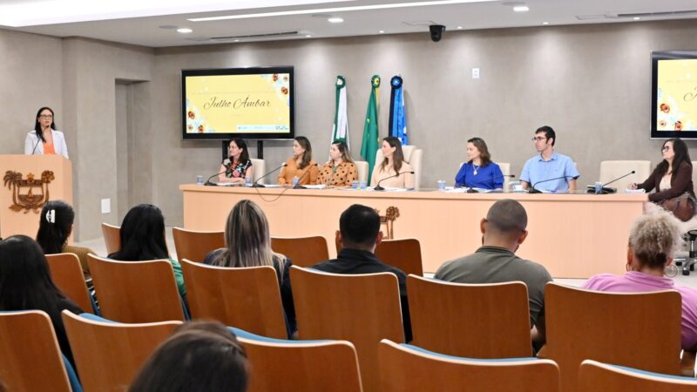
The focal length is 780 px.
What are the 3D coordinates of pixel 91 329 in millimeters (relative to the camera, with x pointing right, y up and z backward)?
(-697, -363, -2133)

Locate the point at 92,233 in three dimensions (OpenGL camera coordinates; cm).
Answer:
(-342, -50, -1050)

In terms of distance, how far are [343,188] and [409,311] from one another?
4.66 m

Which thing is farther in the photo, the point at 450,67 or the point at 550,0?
the point at 450,67

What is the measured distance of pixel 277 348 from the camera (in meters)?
1.89

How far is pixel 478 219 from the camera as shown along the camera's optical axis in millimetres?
7242

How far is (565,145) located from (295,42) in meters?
3.84

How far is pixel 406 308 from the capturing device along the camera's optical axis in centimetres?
326

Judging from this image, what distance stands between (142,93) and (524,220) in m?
9.18

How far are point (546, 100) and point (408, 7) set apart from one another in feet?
8.02

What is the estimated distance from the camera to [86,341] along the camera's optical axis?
2.18 metres

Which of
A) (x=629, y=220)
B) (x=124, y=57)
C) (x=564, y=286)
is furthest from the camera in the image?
(x=124, y=57)

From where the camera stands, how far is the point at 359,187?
7836 mm

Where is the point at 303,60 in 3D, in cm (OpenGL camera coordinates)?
(-61, 183, -1062)

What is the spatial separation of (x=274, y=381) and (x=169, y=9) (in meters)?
7.16

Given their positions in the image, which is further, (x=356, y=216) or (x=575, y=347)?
(x=356, y=216)

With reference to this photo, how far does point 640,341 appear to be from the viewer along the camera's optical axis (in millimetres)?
2686

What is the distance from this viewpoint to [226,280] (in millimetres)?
3246

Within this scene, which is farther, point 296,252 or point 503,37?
point 503,37

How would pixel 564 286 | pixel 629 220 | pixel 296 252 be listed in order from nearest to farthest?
1. pixel 564 286
2. pixel 296 252
3. pixel 629 220

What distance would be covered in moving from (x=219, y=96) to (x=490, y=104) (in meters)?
3.70

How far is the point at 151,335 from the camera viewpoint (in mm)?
2082

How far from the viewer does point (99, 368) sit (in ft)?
7.15
